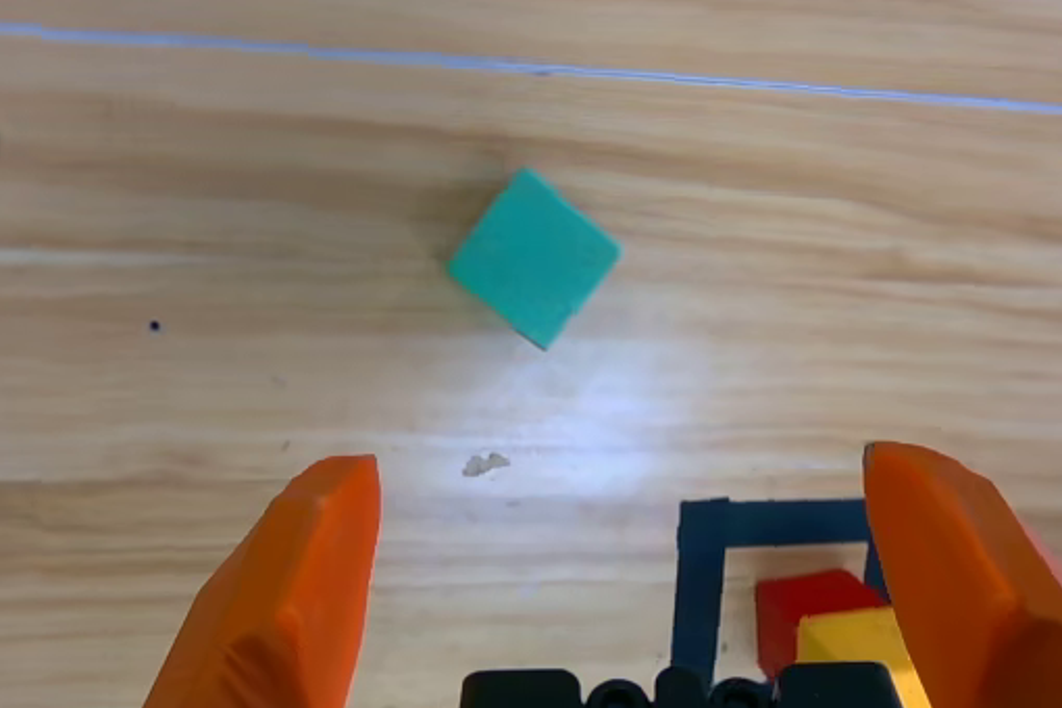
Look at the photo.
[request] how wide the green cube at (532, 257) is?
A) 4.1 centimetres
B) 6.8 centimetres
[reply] A
